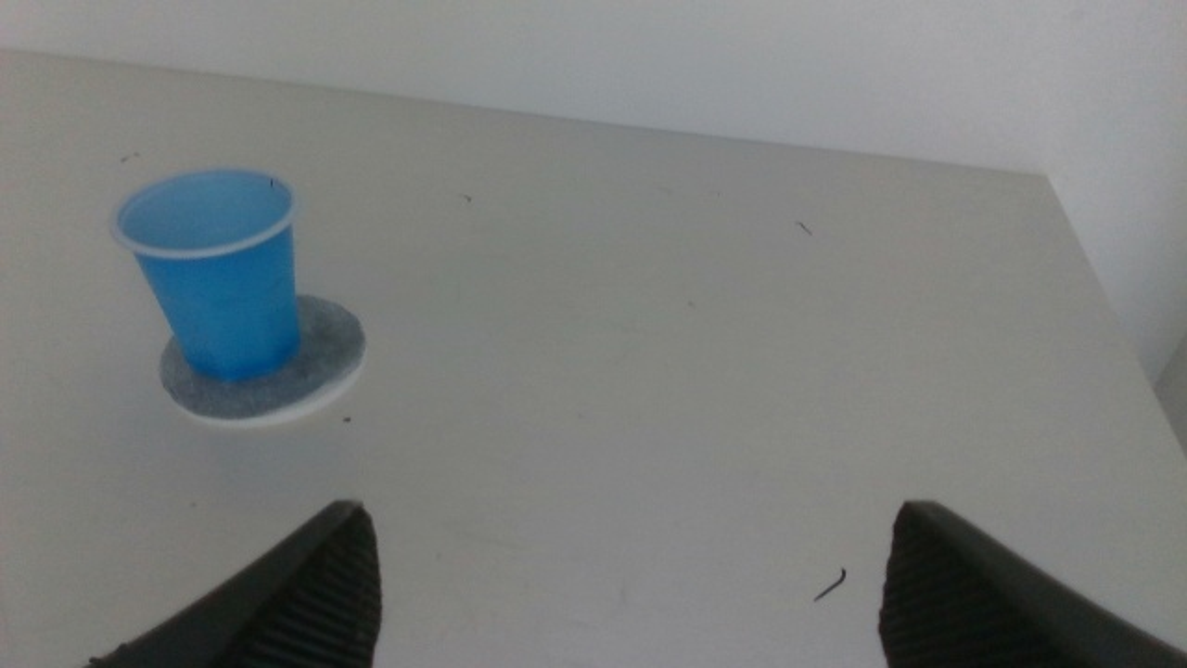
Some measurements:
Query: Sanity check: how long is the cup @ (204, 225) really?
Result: Approximately 9.2 centimetres.
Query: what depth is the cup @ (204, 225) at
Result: Roughly 37.9 centimetres.
